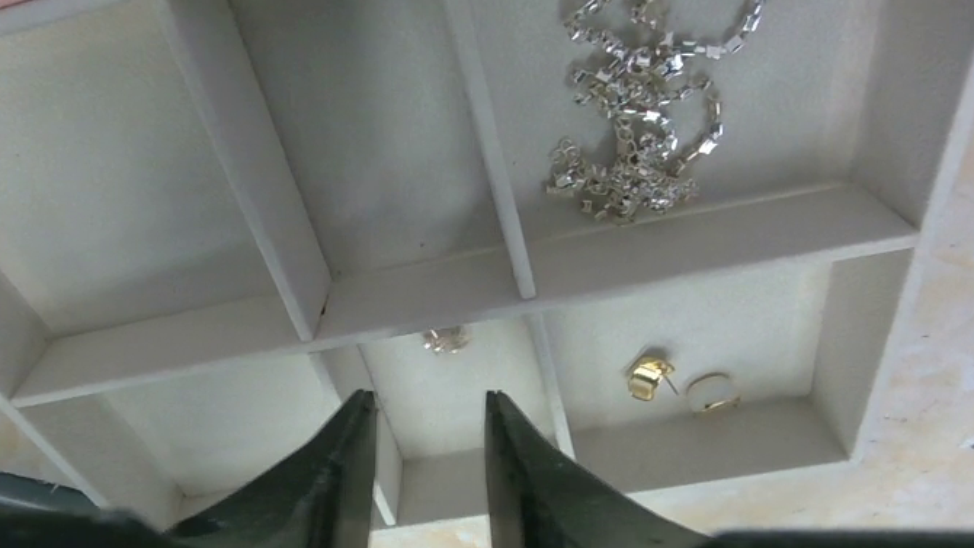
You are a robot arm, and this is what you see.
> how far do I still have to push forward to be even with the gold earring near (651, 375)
Roughly 2.2 cm
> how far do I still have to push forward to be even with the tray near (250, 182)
Roughly 1.3 cm
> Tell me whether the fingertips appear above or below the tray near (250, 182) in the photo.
Below
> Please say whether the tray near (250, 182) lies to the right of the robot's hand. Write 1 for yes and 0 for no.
0
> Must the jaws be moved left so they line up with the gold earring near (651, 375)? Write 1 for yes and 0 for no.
0
